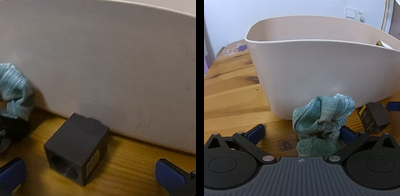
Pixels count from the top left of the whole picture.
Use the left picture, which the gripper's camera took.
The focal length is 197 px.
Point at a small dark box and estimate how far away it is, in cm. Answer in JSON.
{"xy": [78, 151], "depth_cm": 13.2}
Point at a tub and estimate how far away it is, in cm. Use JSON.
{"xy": [132, 77], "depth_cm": 12.3}
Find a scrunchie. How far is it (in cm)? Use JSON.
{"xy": [1, 88], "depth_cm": 15.4}
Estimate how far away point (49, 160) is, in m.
0.140
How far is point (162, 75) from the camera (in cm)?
11.3
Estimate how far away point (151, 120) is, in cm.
14.6
